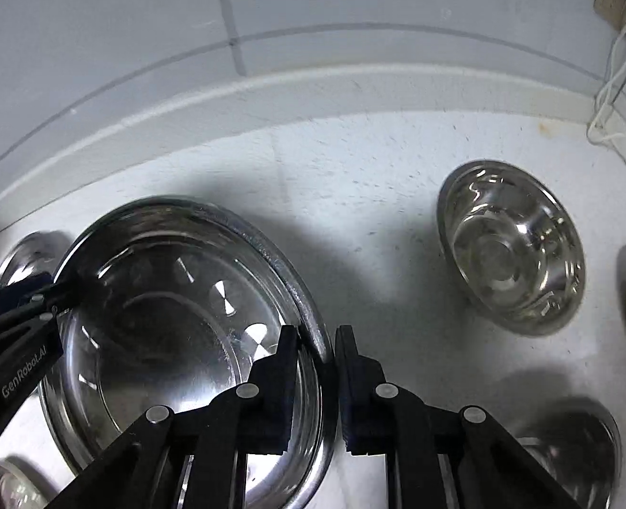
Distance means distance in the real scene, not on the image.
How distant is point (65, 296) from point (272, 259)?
6.35 inches

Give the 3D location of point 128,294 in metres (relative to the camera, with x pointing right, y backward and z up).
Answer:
(-0.129, -0.173, -0.027)

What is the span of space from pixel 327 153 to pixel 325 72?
103 millimetres

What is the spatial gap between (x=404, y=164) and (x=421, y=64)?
0.15m

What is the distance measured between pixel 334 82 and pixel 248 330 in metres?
0.27

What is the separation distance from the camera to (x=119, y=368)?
15.6 cm

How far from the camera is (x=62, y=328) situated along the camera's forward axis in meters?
0.15

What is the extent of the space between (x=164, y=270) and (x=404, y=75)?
0.33 m

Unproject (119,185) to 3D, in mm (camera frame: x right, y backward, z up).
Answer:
(-219, -271, 80)

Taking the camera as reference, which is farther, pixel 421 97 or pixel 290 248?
pixel 421 97

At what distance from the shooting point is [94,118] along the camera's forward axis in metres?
0.23

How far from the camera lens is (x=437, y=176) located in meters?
0.26

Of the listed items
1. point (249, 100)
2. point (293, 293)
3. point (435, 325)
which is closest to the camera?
point (293, 293)

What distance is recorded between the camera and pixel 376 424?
0.238 feet

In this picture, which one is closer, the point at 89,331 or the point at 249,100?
the point at 89,331

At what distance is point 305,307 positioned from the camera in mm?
136

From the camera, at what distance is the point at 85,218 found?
25.5 cm

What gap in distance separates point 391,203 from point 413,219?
0.02 meters

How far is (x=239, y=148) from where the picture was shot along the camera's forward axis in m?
0.28

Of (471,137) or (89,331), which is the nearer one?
(89,331)

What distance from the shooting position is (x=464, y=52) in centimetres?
27.1

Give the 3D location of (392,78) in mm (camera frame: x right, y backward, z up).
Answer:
(97, -294, 211)

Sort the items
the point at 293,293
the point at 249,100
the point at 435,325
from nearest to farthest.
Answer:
the point at 293,293 → the point at 435,325 → the point at 249,100
